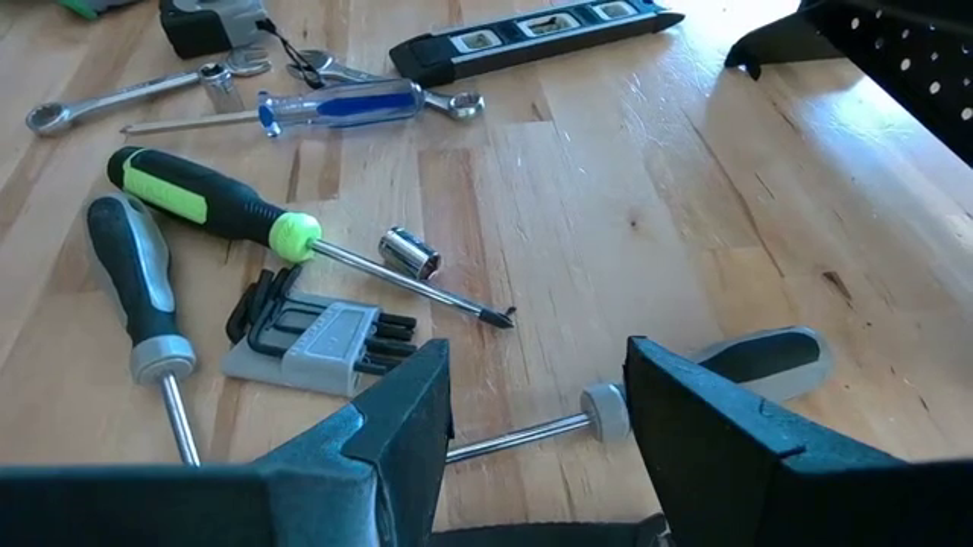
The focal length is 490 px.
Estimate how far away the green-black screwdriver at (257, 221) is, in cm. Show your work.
Actual size ≈ 20.4 cm
Edges: (112, 157), (498, 328)
Size in the image = sqrt((498 - 112)^2 + (328 - 157)^2) = 422 px
Distance from the camera = focal length * actual size / size in the image = 490 * 20.4 / 422 = 23.7 cm
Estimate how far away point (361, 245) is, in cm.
24.6
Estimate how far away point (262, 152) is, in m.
0.283
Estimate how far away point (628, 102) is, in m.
0.325
